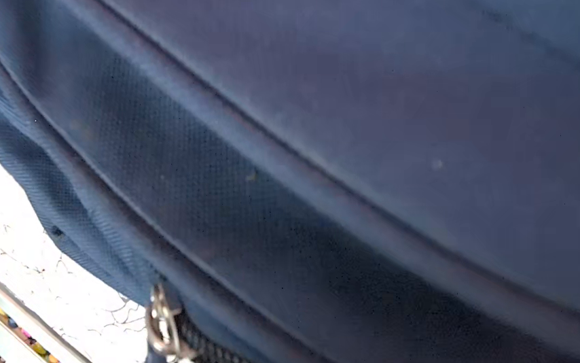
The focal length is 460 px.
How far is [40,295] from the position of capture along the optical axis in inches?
9.87

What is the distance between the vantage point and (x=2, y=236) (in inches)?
9.94

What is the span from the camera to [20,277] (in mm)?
253

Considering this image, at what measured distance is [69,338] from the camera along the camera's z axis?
0.817 feet
